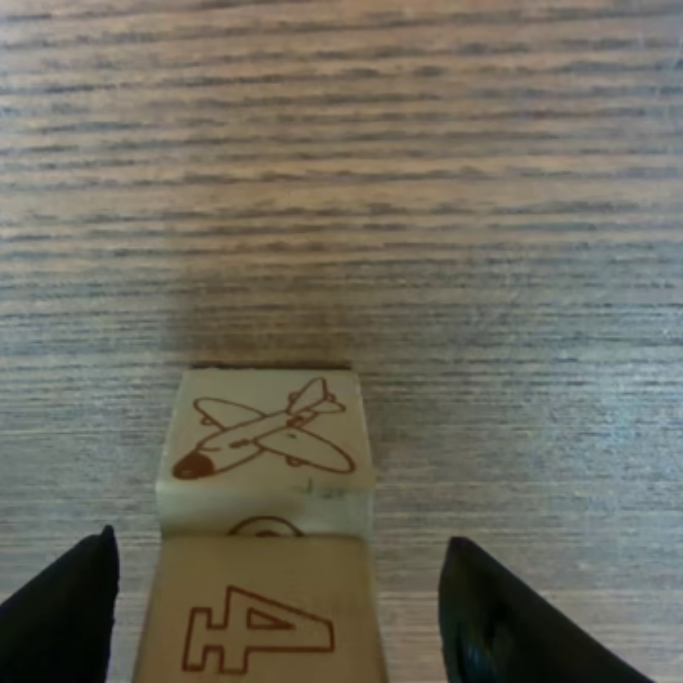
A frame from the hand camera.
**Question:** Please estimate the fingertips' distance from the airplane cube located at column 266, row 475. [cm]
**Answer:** 2.0 centimeters

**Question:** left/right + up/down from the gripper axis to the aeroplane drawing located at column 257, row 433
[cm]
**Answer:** 0.3 centimeters left and 2.0 centimeters up

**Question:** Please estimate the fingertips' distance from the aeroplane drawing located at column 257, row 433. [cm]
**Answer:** 2.1 centimeters

